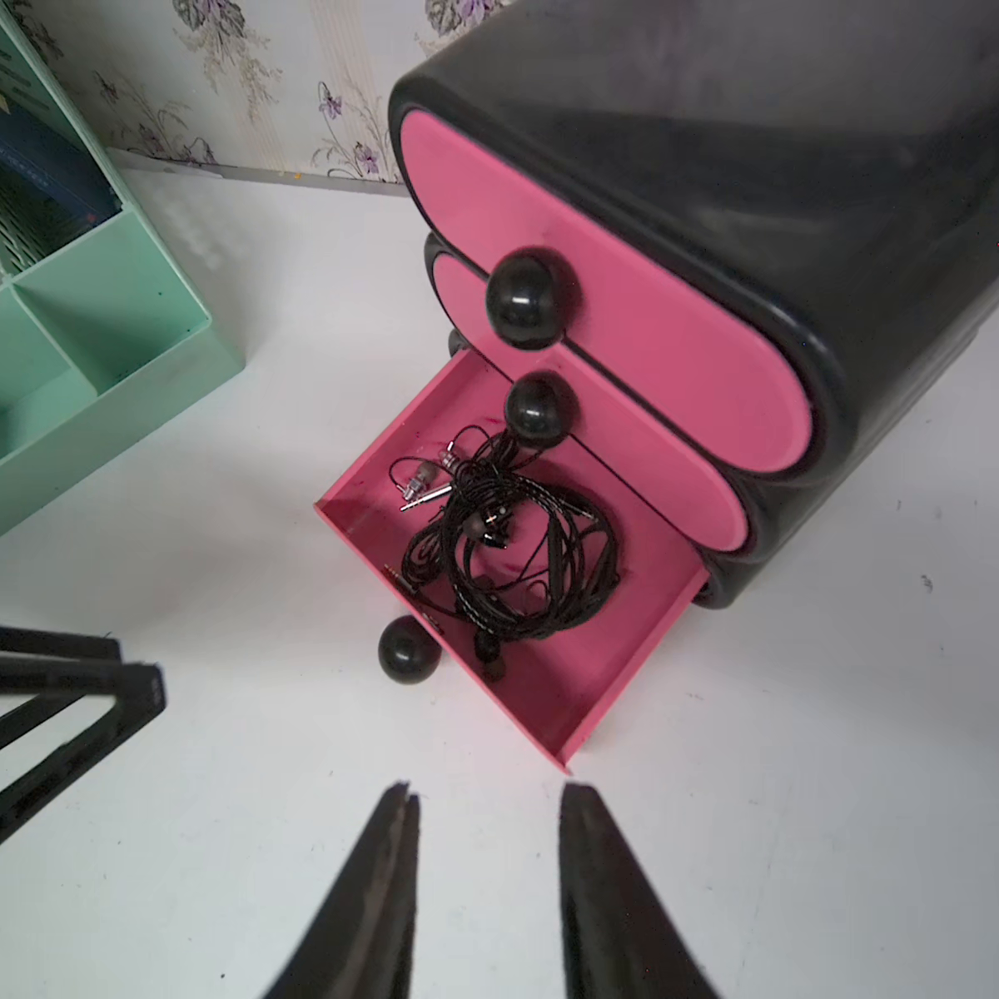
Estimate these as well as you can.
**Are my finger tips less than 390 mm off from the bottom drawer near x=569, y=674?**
Yep.

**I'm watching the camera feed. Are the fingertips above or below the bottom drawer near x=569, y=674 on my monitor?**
Below.

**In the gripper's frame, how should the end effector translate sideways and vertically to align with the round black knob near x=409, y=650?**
Left by 33 mm; down by 90 mm.

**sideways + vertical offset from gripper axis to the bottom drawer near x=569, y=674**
Right by 44 mm; down by 108 mm.

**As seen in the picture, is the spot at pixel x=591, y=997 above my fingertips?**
Nope.

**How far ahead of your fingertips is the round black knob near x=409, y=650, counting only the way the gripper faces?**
143 mm.

